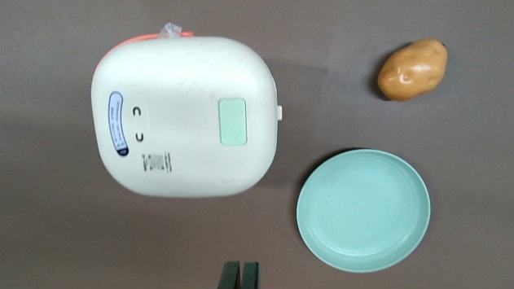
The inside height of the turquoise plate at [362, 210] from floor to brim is 1.6 cm.
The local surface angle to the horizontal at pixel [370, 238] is 4 degrees.
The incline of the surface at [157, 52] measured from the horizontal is 27 degrees.
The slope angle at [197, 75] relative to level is 4 degrees.
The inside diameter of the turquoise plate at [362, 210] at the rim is 18.5 cm.
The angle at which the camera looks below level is 79 degrees.
